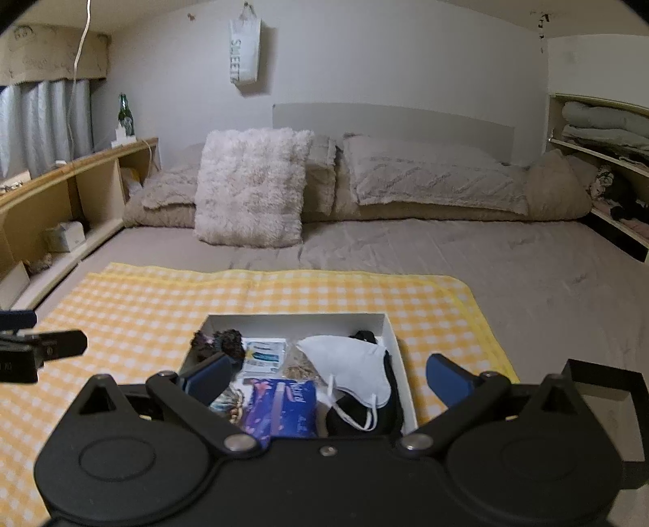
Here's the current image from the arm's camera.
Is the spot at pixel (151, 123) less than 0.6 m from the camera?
No.

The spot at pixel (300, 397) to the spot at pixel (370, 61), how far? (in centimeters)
Estimated: 129.3 cm.

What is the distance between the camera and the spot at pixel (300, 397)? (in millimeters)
About 341 mm from the camera.

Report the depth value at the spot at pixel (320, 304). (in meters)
Around 0.612 m.

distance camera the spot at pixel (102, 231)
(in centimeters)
86.5 cm or so.

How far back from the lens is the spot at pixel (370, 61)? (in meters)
Close to 1.028 m.

